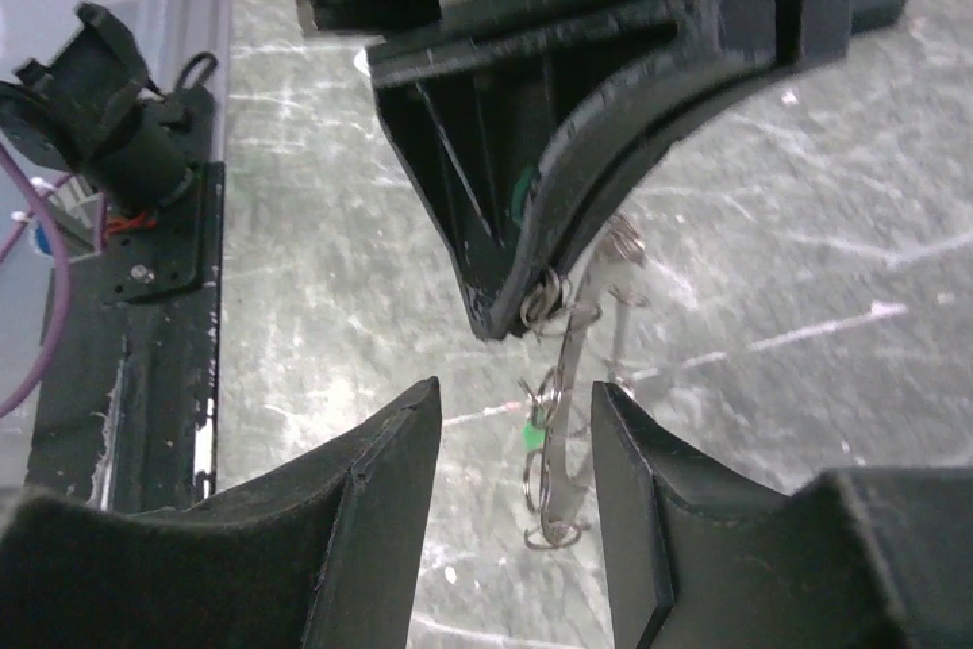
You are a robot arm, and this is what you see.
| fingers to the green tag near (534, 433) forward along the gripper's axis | 0.09m. |
